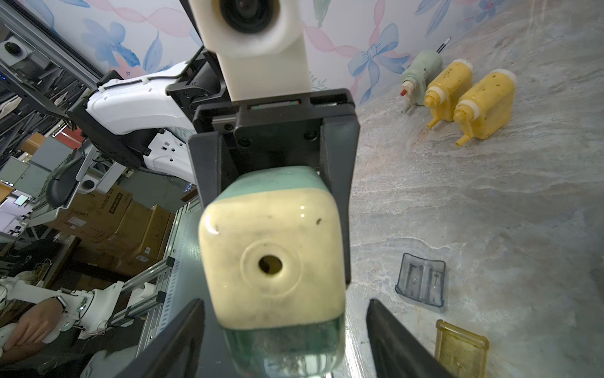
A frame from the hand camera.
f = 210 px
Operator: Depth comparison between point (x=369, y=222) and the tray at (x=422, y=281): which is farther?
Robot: point (x=369, y=222)
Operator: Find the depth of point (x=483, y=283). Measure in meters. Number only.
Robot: 0.281
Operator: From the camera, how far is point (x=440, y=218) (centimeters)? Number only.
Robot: 35.0
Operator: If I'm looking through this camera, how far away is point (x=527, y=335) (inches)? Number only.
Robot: 9.5
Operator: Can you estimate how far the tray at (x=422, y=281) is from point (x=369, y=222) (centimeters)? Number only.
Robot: 12.7
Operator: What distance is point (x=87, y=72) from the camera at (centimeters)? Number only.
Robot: 52.7
